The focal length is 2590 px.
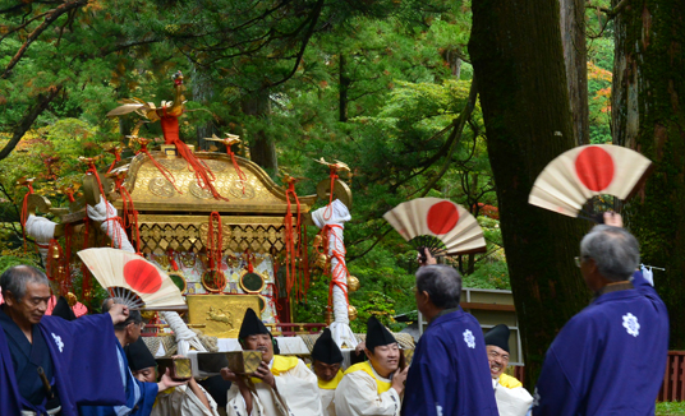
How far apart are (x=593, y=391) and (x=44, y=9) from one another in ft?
107

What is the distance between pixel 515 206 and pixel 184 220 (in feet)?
25.7

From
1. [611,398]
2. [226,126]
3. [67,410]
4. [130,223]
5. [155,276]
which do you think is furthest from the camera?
[226,126]

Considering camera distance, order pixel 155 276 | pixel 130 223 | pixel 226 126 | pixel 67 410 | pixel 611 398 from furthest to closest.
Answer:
pixel 226 126 > pixel 130 223 > pixel 155 276 > pixel 67 410 > pixel 611 398

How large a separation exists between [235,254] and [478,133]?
376 centimetres

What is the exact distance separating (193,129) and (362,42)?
3004 mm

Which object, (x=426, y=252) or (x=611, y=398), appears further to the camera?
(x=426, y=252)

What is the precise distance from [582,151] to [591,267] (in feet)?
4.40

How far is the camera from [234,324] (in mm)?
24664

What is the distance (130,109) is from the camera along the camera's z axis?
25181 millimetres

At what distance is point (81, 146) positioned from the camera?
41.9 m

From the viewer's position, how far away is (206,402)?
17.7 m

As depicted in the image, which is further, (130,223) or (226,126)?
(226,126)

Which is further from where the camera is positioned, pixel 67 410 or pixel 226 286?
pixel 226 286

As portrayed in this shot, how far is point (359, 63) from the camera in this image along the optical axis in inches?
1679

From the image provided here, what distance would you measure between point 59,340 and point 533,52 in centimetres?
542

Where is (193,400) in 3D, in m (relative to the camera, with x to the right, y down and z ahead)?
(-1.01, 1.31, 17.62)

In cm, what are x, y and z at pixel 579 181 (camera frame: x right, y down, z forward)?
(110, -12, 1202)

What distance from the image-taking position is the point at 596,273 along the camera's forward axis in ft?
35.2

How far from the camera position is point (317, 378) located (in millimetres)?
17856

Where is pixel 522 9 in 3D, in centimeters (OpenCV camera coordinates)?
(118, -131, 1706)

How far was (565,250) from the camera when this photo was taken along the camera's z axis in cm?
1709

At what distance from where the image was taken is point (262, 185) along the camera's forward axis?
2593 cm
